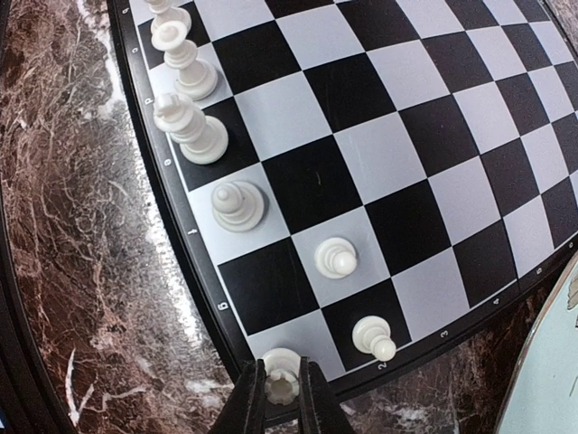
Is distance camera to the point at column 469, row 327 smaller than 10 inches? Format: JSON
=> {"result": true}
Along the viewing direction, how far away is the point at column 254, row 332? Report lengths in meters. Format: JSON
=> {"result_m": 0.119}
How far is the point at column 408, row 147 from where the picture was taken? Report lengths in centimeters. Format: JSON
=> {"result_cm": 12.1}
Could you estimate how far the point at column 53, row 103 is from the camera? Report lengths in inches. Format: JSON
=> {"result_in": 5.6}
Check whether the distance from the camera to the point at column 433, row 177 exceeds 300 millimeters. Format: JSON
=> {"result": false}
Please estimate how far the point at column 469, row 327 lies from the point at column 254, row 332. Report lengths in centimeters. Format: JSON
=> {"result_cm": 9.8}
